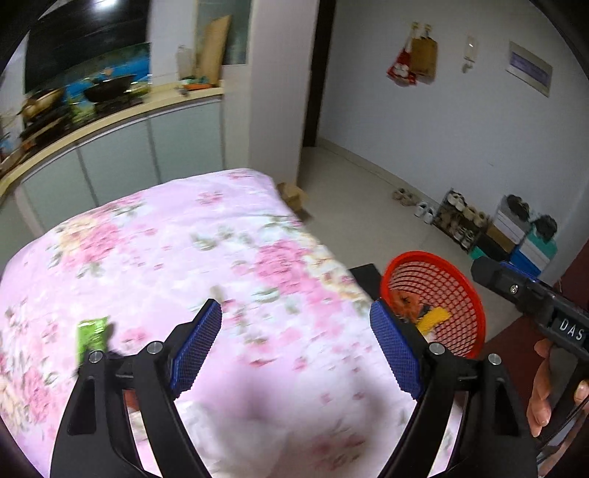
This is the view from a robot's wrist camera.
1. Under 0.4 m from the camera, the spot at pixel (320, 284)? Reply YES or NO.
YES.
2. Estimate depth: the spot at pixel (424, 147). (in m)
1.54
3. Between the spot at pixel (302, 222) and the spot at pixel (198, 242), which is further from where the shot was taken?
spot at pixel (302, 222)
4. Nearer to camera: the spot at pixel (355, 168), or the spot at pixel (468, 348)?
spot at pixel (468, 348)
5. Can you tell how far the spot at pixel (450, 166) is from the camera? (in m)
1.43
